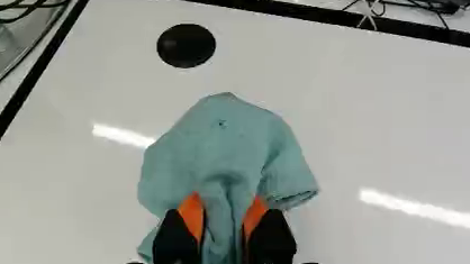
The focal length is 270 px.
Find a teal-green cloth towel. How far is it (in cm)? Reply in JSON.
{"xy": [231, 152], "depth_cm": 13.7}
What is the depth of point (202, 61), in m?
0.386
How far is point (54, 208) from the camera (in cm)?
29.4
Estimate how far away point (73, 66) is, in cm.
37.5
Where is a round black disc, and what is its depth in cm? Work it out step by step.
Position in the image: (186, 45)
Opposite edges: (156, 46), (215, 46)
Apparent span = 215 - 156 = 59 px
Real span ~ 8.6 cm
Depth = focal length * real span / apparent span = 270 * 8.6 / 59 = 39.4 cm
